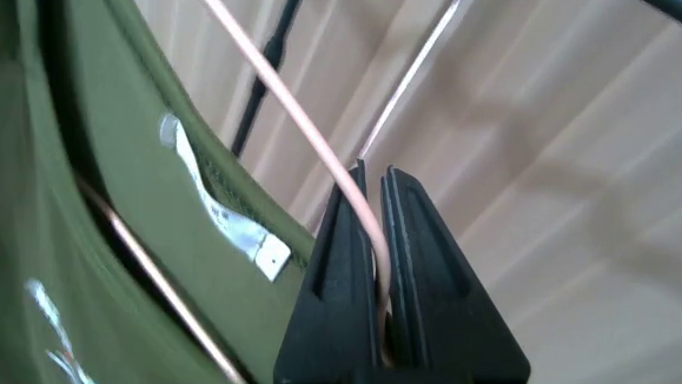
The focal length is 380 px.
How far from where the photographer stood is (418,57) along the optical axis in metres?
0.61

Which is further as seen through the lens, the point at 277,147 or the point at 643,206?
the point at 277,147

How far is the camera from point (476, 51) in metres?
0.56

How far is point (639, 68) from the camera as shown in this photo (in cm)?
46.4

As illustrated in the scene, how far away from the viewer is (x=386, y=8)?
60.5 centimetres

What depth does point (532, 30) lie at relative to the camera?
0.51 meters

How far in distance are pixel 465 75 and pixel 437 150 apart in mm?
132

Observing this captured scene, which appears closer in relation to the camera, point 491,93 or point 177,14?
point 491,93

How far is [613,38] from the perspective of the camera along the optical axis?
1.524 ft

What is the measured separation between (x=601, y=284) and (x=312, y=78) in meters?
0.61

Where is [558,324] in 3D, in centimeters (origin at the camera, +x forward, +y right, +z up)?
(65.9, 38.4, -23.4)

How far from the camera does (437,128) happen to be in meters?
0.64

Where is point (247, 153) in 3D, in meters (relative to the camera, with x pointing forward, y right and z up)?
(0.961, -0.231, 0.095)

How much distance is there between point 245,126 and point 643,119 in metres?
0.76

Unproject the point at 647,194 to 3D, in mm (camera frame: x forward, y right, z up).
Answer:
(509, 418, -4)

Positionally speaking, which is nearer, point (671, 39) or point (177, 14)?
point (671, 39)

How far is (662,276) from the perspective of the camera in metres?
0.54

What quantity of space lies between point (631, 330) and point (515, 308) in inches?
6.90

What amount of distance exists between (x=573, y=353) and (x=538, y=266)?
7.15 inches

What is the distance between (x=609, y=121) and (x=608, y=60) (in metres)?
0.08

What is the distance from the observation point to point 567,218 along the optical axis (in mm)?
582
